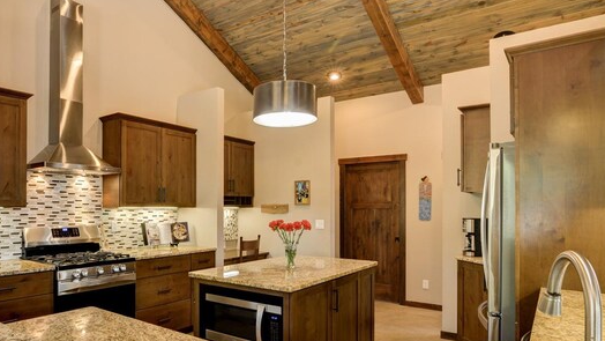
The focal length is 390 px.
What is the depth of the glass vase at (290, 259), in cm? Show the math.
Edge pixels: (290, 246), (290, 269)
Real size ≈ 17.5 cm
Size in pixels = 269 − 246 = 23 px
Distance from the camera = focal length × real size / size in pixels = 390 × 17.5 / 23 = 296.7 cm
